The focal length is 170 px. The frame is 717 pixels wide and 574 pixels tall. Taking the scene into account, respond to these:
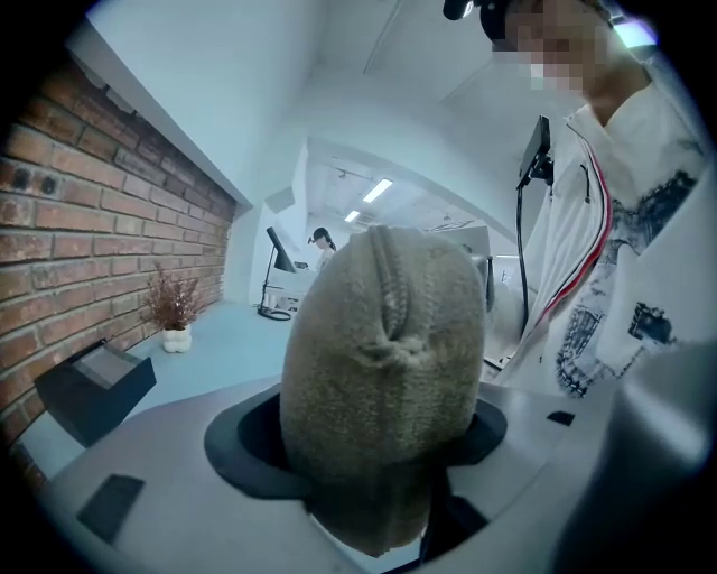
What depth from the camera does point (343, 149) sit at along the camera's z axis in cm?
124.6

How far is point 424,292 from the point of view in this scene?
0.059 meters

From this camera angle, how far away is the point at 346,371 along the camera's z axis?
0.187 feet

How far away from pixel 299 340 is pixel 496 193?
2.724m

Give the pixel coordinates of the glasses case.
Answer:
[381, 371]

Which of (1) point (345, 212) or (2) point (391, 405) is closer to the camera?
(2) point (391, 405)

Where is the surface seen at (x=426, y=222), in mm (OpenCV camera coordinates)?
(1831, -1839, 4157)

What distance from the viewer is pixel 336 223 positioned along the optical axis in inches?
194.60

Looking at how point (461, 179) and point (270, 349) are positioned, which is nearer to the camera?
point (270, 349)

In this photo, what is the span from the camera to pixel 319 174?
121.56 inches

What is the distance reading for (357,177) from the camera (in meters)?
3.050

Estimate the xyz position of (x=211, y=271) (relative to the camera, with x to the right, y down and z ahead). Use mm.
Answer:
(-872, -117, 823)

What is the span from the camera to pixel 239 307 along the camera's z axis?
94.3cm

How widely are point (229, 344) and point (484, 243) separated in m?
0.783

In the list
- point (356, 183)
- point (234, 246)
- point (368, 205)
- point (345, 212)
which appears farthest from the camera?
point (345, 212)

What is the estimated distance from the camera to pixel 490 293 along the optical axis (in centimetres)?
14.6

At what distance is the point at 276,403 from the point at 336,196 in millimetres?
4707

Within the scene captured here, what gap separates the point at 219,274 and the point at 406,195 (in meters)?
3.802
